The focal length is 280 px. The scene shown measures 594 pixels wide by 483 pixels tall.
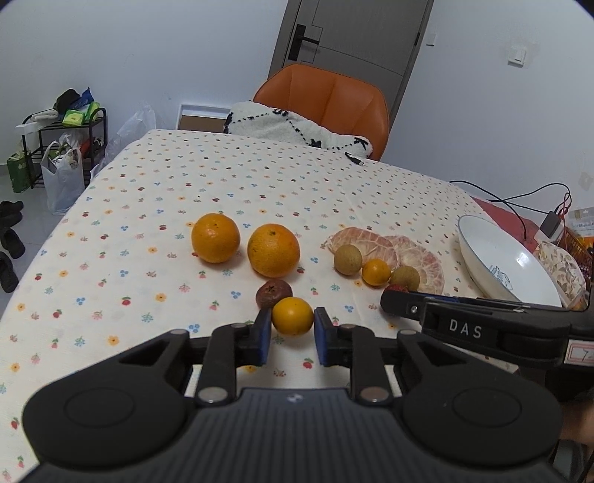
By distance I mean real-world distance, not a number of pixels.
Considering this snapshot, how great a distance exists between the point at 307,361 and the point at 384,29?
1849 millimetres

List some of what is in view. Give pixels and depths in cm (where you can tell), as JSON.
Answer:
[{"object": "dark red-brown fruit", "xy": [273, 293]}, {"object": "orange chair", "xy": [327, 97], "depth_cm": 86.4}, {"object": "white cushion", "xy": [297, 126], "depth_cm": 79.3}, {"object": "flowered tablecloth", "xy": [148, 207], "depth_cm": 24.4}, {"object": "small orange citrus fruit", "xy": [293, 316], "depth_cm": 14.3}]

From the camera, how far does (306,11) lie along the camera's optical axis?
112.7 cm

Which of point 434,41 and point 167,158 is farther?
point 434,41

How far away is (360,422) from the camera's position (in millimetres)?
50

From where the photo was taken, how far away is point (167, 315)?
165 millimetres

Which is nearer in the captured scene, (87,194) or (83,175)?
(87,194)

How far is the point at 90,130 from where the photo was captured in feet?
3.741

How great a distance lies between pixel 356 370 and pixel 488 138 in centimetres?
130.8

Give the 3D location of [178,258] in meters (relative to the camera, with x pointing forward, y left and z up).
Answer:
(0.207, 0.093, -0.008)

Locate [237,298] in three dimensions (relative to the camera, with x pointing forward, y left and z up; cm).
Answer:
(19.2, 4.1, -3.6)

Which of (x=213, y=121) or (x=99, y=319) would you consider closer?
(x=99, y=319)

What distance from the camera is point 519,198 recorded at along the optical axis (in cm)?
79.5

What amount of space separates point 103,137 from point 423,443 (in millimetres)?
1944

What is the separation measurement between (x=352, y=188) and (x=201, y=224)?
0.851 feet

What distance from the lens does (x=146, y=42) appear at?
42.33 inches

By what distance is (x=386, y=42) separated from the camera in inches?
50.76

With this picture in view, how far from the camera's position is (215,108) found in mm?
1438
